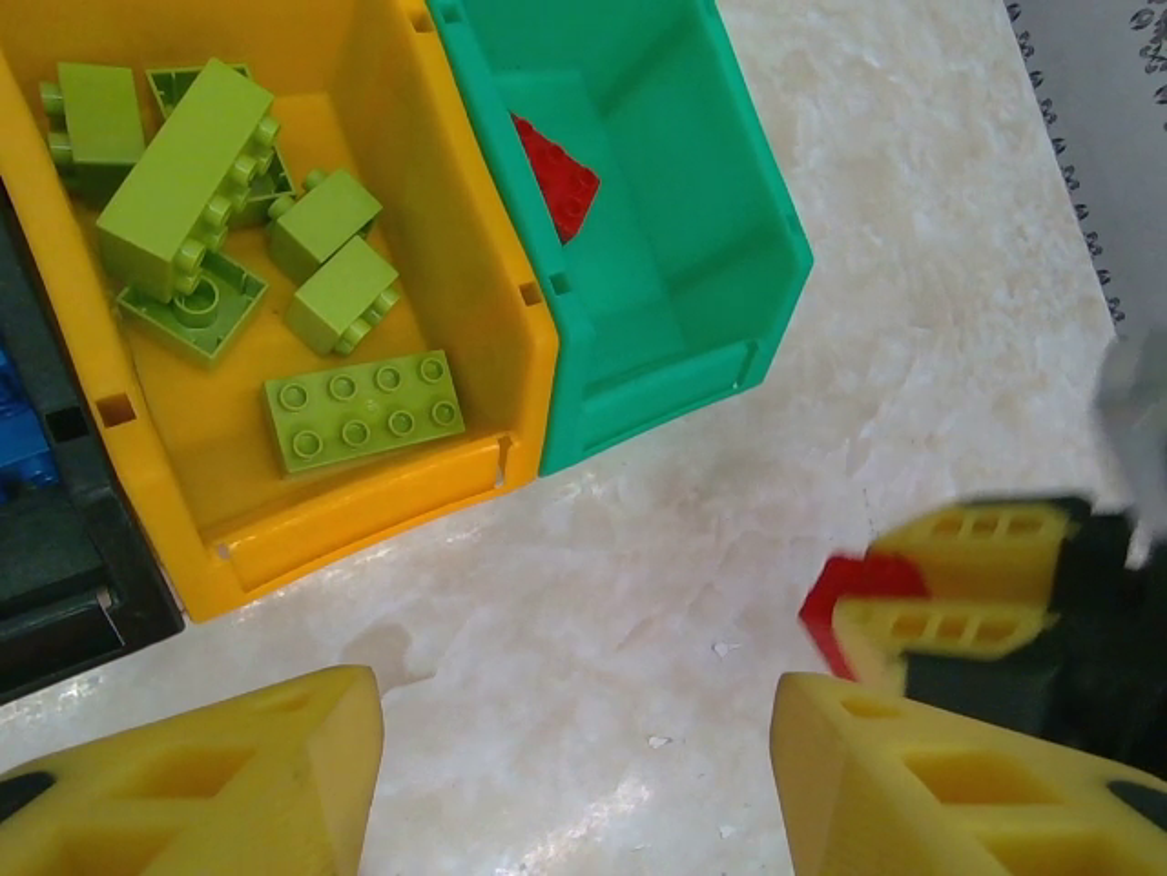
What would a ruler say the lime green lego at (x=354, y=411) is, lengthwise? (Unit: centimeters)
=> 6.3 centimeters.
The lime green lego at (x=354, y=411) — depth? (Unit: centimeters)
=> 24.4 centimeters.
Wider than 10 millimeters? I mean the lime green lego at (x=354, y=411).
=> Yep.
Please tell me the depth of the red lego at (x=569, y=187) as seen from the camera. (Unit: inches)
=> 11.7 inches.
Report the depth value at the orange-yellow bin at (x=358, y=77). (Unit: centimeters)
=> 24.8 centimeters.
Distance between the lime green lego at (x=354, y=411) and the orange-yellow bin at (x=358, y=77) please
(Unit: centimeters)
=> 11.7 centimeters.
